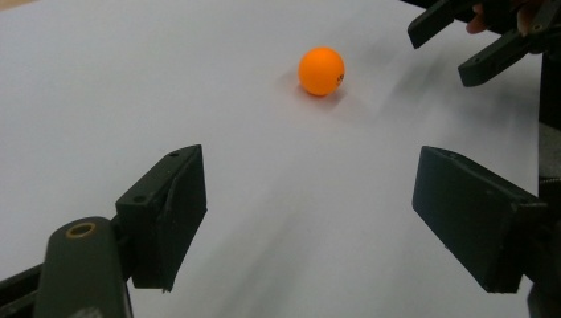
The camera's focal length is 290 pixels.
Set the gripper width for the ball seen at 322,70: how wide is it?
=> 3.9 centimeters
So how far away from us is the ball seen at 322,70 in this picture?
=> 23.4 centimeters
